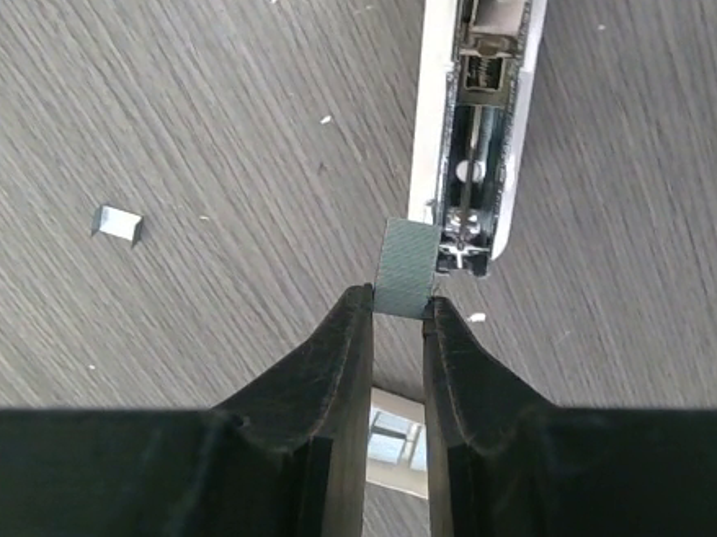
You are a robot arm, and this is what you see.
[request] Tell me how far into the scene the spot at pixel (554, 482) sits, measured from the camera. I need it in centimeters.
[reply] The camera is 3.3 cm from the spot at pixel (554, 482).
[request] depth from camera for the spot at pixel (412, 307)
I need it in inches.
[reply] Roughly 5.6 in.
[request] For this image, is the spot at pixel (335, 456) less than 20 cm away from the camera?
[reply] Yes
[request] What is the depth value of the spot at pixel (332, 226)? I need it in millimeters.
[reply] The camera is 196 mm from the spot at pixel (332, 226).
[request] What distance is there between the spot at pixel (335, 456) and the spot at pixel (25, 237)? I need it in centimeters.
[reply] I get 17.2 cm.
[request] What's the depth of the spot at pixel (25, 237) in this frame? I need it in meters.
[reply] Somewhere near 0.208 m.
